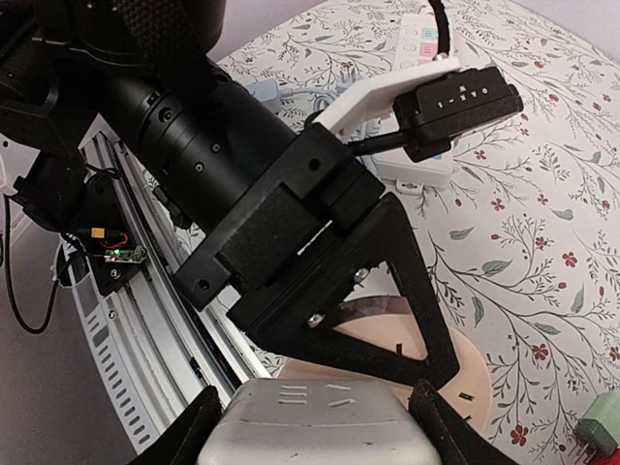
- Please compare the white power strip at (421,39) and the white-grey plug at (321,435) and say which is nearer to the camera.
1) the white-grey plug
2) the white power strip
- 1)
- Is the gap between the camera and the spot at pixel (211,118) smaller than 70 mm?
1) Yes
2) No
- 2)
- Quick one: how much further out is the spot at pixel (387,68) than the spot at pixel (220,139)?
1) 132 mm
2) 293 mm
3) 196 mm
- 2)
